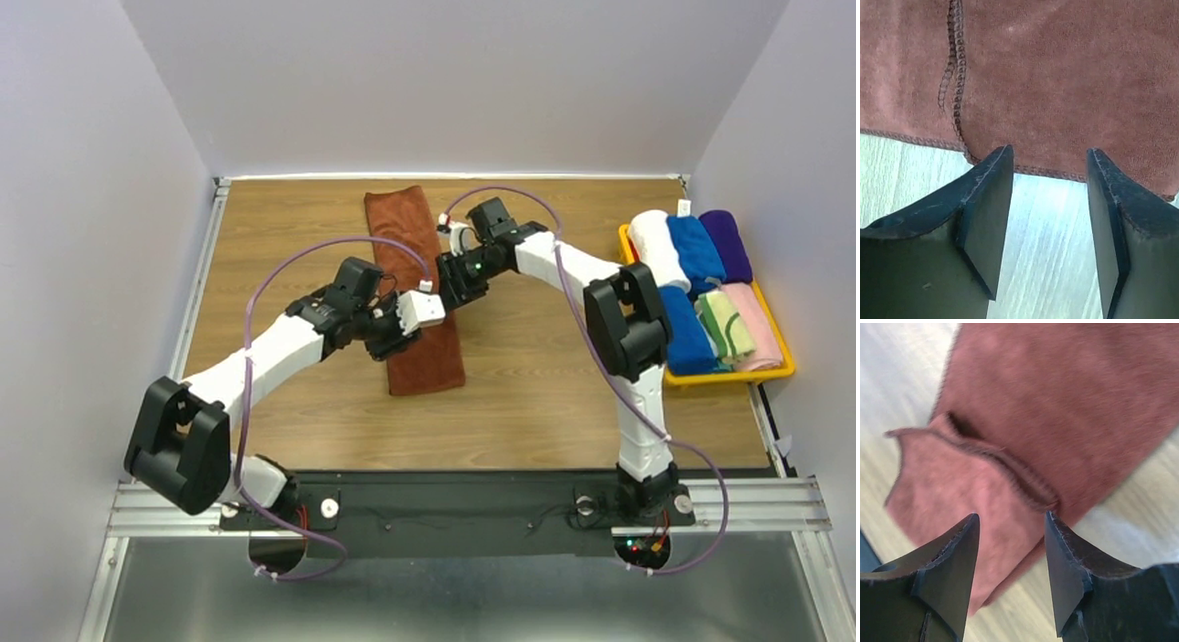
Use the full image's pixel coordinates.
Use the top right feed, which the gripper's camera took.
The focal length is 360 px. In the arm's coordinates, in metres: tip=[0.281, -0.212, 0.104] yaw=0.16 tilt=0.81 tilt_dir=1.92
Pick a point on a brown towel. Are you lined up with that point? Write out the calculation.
Brown towel: pixel (1069, 45)
Spot straight below the gripper: (1077, 128)
Error right in the image: about -0.005 m
Error up in the image: about 0.051 m
Image right, in the arm's axes = (cos(yaw), sin(yaw)) = (cos(0.16), sin(0.16)) = (0.987, 0.159)
Image up, in the arm's axes = (-sin(yaw), cos(yaw)) = (-0.159, 0.987)
Move = error right * image right + error up * image up = -0.005 * (0.987, 0.159) + 0.051 * (-0.159, 0.987) = (-0.013, 0.050) m
Goal = tip + move = (0.281, -0.212) + (-0.013, 0.050) = (0.268, -0.162) m
Distance to move = sqrt((-0.013)^2 + 0.050^2) = 0.052 m
Lined up (within 0.02 m)? 0.052 >= 0.02, so no
